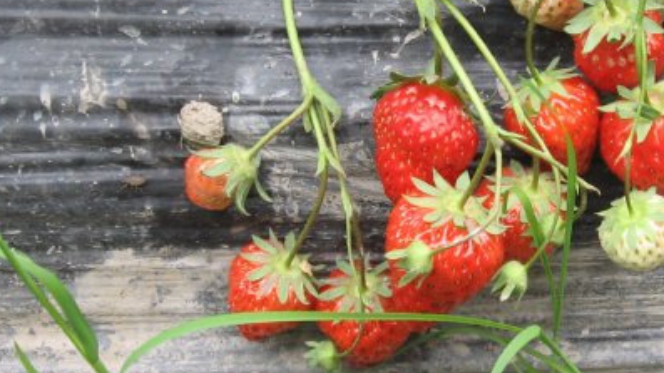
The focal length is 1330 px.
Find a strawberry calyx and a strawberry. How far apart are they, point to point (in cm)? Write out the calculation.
Strawberry calyx: at (614, 19), depth ≈ 35.9 cm
Strawberry: at (440, 248), depth ≈ 34.2 cm
Offset in the image plane ≈ 7.6 cm
Depth offset = 35.9 − 34.2 = 1.7 cm
Straight-line distance = √(offset in the image plane² + depth offset²) = √(7.6² + 1.7²) = 7.8 cm
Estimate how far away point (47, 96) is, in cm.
40.3
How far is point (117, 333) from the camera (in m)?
0.41
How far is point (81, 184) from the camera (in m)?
0.40
